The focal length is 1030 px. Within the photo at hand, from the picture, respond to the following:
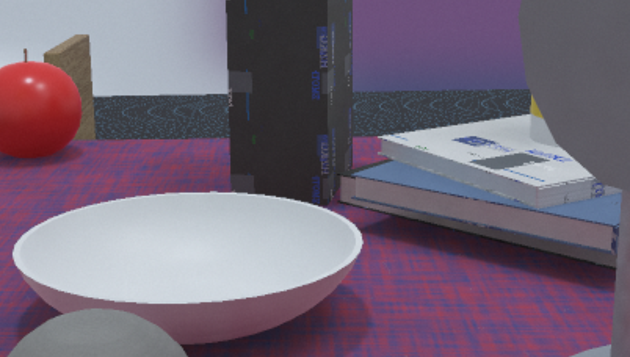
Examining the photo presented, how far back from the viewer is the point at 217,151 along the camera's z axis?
0.793 metres

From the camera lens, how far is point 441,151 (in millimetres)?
595

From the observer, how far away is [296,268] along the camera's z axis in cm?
50.2

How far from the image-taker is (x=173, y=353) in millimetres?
301

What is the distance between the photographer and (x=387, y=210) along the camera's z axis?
24.79 inches

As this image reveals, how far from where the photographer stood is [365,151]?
31.06 inches

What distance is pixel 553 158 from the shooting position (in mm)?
576
